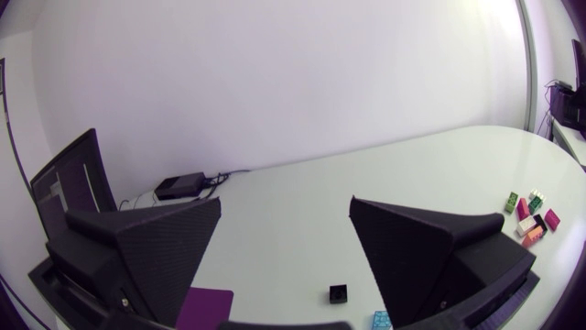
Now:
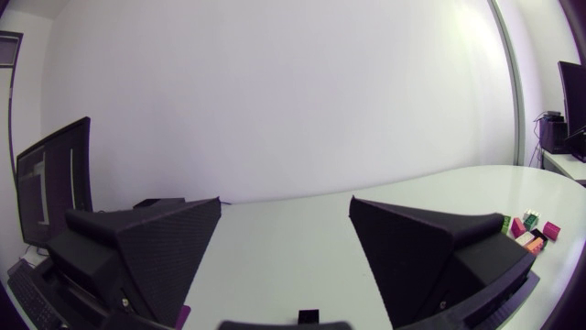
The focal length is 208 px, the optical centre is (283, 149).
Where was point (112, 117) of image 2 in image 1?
[114, 106]
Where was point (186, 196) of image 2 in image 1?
[205, 170]
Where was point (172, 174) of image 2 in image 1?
[186, 150]
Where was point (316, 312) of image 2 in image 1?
[344, 287]
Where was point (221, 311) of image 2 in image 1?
[259, 290]
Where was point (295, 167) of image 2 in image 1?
[309, 129]
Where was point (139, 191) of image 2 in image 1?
[158, 170]
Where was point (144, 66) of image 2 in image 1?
[137, 49]
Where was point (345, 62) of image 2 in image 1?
[353, 20]
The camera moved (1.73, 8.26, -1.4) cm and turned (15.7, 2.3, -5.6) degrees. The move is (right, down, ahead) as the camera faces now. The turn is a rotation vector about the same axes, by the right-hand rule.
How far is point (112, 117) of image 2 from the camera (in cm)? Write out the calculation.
Match in image 1: (114, 106)
Lens distortion: too large to triangulate
Depth by eye ≈ 81.7 cm
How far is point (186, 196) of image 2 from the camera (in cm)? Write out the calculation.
Match in image 1: (205, 170)
Lens distortion: too large to triangulate
Depth by eye ≈ 85.2 cm
